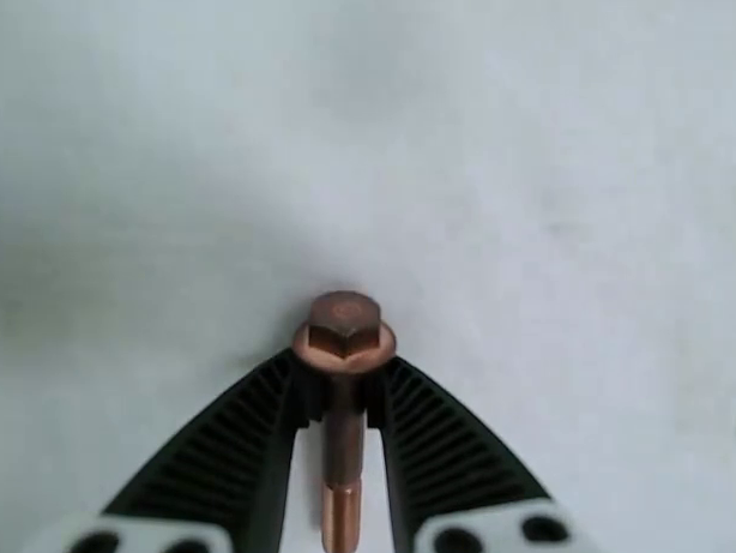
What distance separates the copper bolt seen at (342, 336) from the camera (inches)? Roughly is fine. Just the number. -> 4
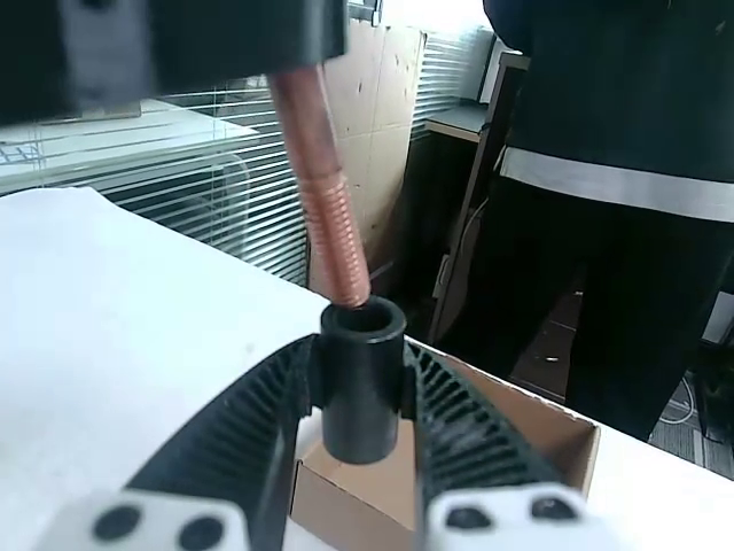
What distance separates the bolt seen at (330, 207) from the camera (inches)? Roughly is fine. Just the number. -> 4
